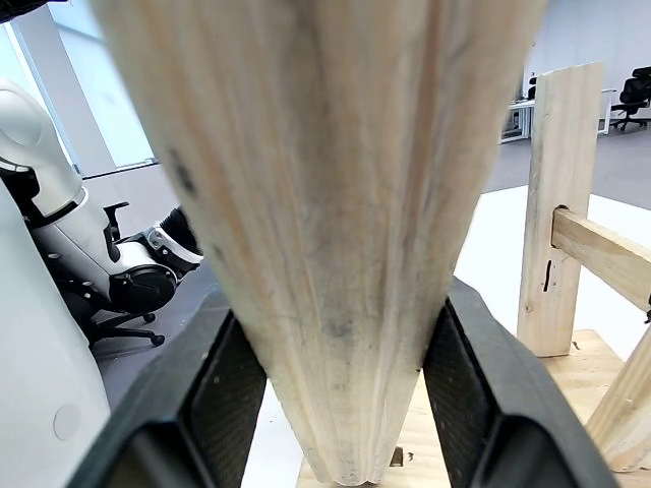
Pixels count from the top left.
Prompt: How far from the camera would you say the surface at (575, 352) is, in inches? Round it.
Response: 11 inches

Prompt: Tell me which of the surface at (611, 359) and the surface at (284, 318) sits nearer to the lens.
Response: The surface at (284, 318)

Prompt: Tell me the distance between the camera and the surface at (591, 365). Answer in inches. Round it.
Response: 10 inches

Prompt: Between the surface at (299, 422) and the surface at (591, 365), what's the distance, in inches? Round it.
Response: 11 inches

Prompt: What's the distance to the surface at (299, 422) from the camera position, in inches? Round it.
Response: 4 inches

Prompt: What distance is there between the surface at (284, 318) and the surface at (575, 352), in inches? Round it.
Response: 12 inches

